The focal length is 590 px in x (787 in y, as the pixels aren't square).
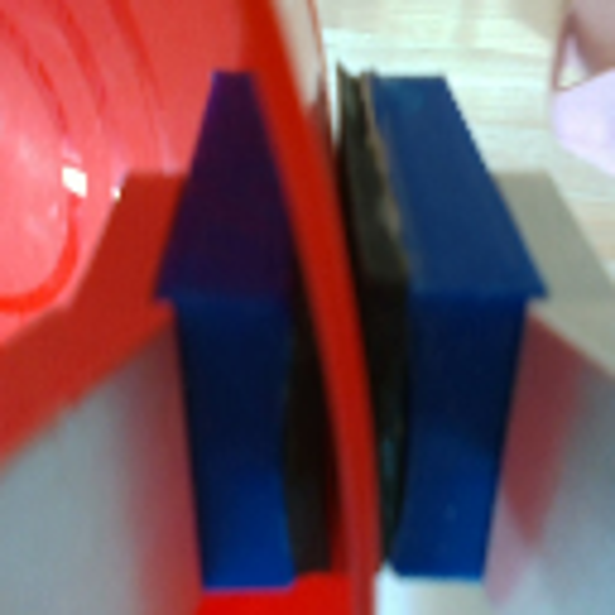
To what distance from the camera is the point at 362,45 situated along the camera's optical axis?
362 mm

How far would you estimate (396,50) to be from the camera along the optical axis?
1.207 feet

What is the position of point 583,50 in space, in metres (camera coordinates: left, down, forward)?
(-0.166, -0.115, 0.361)

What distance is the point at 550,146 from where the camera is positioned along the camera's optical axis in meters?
0.390

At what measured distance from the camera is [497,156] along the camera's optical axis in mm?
395

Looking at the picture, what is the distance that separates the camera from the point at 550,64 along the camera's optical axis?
367 millimetres

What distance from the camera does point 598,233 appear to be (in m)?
0.417

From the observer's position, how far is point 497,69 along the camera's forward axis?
373 millimetres

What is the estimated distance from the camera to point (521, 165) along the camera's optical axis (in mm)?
398

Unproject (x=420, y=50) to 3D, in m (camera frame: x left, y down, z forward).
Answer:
(-0.069, -0.118, 0.368)

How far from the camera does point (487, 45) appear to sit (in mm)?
366
